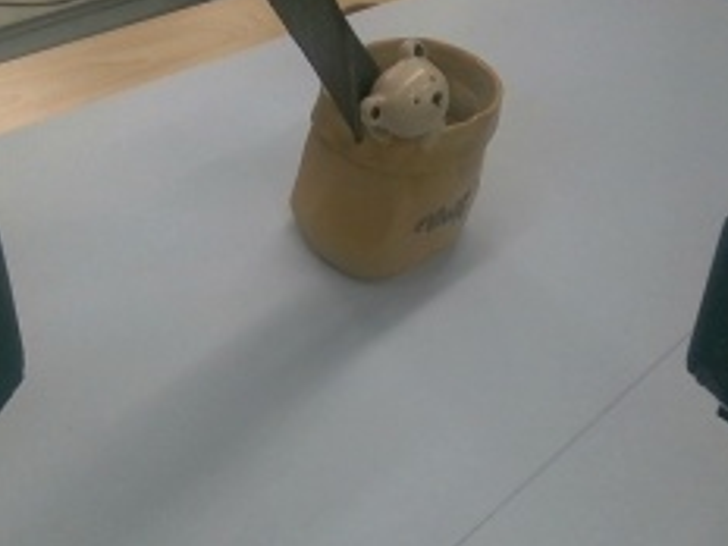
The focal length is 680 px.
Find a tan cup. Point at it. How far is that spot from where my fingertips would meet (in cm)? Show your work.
Where the fingertips would meet: at (340, 272), depth ≈ 10.8 cm
Tan cup: at (387, 189), depth ≈ 26.8 cm
Forward = object depth - fingertip depth = 26.8 - 10.8 = 16.0 cm
Right of the fingertips ≈ 2.5 cm
Down from the fingertips ≈ -3.9 cm
Straight-line distance = √(forward² + right² + down²) = √(16.0² + 2.5² + (-3.9)²) = 16.7 cm
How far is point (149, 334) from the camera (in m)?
0.279
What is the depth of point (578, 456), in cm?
25.7
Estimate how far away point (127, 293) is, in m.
0.292
